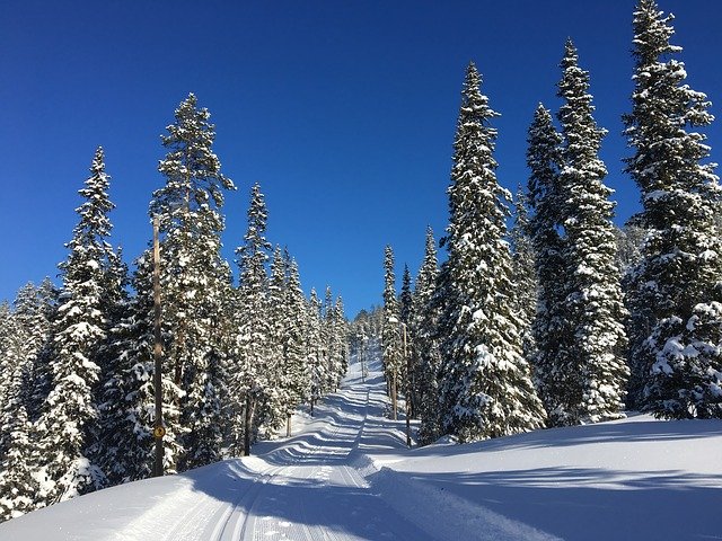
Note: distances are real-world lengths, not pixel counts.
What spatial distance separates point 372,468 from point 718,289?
14.4 meters

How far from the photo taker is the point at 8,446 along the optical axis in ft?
93.2

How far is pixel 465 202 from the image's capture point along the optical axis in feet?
85.0

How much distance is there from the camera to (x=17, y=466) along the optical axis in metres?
26.5

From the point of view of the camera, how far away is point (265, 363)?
3828 centimetres

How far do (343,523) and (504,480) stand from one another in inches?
138

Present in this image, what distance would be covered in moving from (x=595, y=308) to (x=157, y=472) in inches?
805

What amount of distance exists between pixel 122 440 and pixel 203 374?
529cm

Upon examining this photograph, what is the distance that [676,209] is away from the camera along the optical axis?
18.8 metres

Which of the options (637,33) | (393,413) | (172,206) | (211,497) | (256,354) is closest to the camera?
(211,497)

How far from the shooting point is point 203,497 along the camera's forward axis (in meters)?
13.6

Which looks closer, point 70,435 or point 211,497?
point 211,497

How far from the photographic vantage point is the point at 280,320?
50.7 m

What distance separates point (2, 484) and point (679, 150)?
36701 millimetres

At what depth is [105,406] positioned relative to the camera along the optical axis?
26562 mm

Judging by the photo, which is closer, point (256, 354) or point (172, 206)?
point (172, 206)

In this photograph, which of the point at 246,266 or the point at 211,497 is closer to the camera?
the point at 211,497

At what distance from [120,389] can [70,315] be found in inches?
191

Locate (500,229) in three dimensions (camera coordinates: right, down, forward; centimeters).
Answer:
(748, -221, 2597)

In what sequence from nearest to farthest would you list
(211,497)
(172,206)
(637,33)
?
(211,497) → (637,33) → (172,206)

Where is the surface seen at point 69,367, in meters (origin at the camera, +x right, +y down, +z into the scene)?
(-15.45, 5.17, 25.62)

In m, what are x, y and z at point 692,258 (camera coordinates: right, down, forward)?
(12.35, -0.44, 18.05)

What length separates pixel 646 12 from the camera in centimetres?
2119
